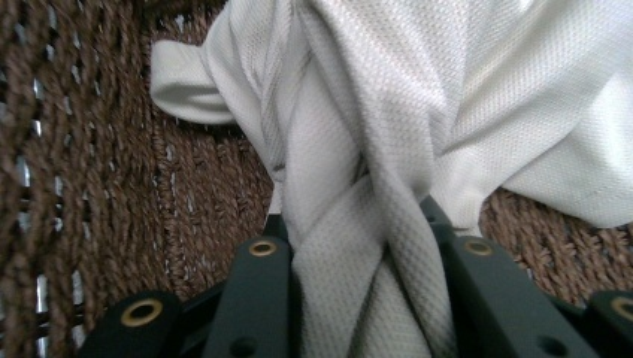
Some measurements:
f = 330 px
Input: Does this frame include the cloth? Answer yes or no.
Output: Yes.
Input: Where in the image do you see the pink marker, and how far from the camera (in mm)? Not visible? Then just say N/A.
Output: N/A
